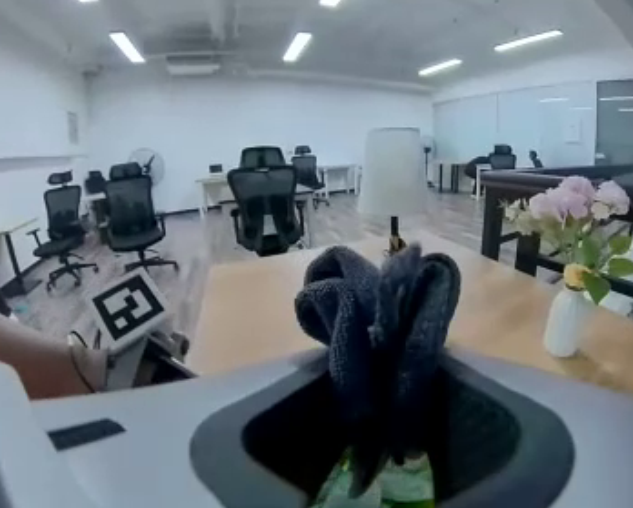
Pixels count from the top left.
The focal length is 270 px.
Input: What's the depth of pixel (166, 272) in this frame (m)?
Output: 3.0
Input: depth from camera for the cloth at (377, 317)
Measure in m.
Output: 0.1
Input: Answer this for the image: pixel (328, 237) closer to the camera than pixel (301, 115)? Reply YES or NO.
Output: YES
Input: quick q: pixel (179, 144) under 7 m from the cam? Reply YES or NO.
Output: YES
Input: Depth reading at pixel (346, 232) (m)?
Output: 3.6
Input: Is pixel (139, 135) nearer than 2.4 m to the camera or not? Reply YES or NO.
Output: NO
Input: quick q: pixel (293, 66) under 8 m from the cam? Reply YES or NO.
Output: YES
